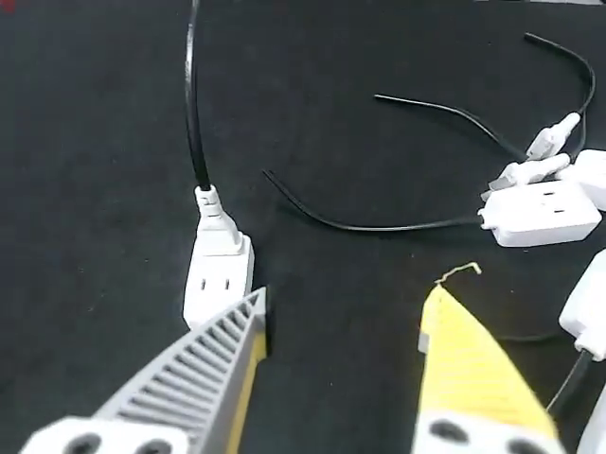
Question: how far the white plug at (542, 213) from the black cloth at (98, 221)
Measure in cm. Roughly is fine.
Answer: 25

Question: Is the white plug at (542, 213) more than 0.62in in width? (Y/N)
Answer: Y

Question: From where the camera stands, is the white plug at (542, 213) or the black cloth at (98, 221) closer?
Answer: white plug

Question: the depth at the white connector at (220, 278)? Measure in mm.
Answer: 208

